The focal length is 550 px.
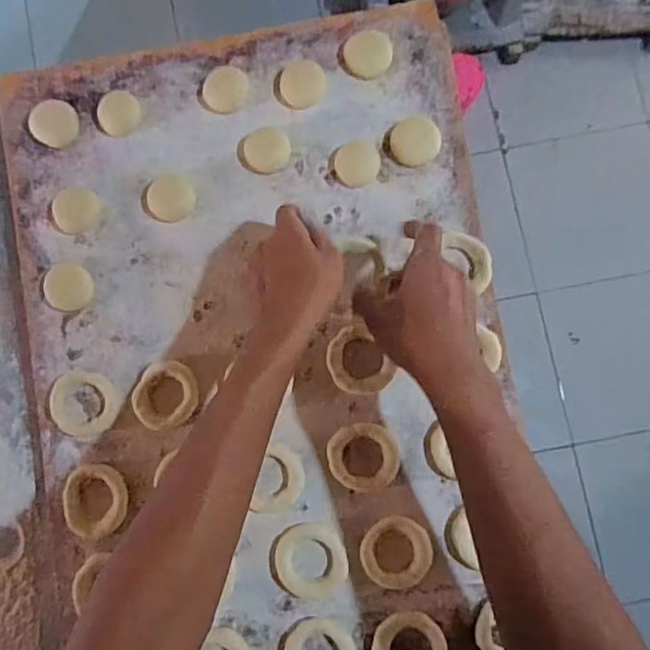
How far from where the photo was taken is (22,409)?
1.608 ft

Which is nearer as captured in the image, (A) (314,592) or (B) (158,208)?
(A) (314,592)

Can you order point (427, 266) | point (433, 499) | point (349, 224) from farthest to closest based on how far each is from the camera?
point (349, 224) → point (433, 499) → point (427, 266)

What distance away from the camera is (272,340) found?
38.1 centimetres

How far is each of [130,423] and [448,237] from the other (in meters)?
0.33

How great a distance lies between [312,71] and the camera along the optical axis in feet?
1.77

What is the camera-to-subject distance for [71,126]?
522 millimetres

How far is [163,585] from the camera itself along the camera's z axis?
0.30 metres

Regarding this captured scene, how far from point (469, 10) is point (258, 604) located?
5.121 ft

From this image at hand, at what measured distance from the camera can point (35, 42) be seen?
1.65m

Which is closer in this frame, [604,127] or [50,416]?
[50,416]

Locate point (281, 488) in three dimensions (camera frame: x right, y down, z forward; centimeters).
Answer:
(-3.8, 14.3, 46.6)

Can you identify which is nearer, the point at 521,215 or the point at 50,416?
the point at 50,416

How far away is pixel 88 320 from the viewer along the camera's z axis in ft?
1.62

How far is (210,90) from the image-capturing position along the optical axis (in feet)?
1.75

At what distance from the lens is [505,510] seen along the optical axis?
1.167 ft

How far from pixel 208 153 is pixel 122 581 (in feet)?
1.24

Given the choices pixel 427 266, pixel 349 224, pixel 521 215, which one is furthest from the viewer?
pixel 521 215

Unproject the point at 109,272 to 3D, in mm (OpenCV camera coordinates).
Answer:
(-200, -46, 502)

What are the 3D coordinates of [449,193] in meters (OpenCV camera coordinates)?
(0.112, -0.117, 0.530)

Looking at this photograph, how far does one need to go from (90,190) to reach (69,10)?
1.50 m

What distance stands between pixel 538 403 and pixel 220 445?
4.226 feet

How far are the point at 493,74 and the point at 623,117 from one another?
1.197 ft
